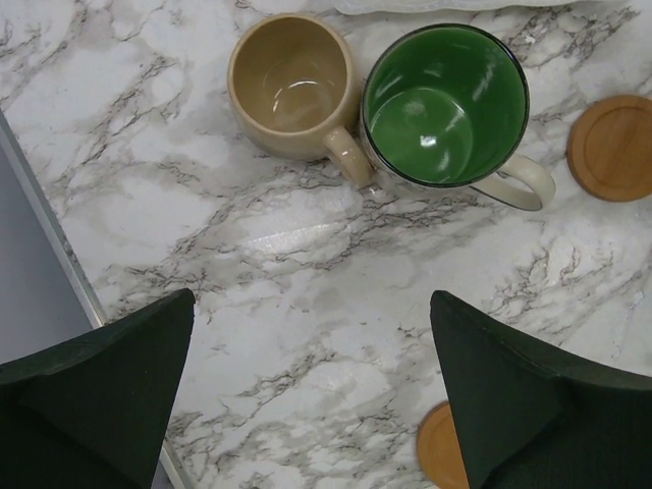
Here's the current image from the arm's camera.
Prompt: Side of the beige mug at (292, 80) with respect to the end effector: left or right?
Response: left

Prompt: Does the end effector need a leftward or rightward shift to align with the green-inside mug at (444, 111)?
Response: right

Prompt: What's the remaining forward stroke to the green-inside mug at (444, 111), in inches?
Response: 8.8 inches

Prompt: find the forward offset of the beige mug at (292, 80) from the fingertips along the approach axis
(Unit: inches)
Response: 10.0 inches

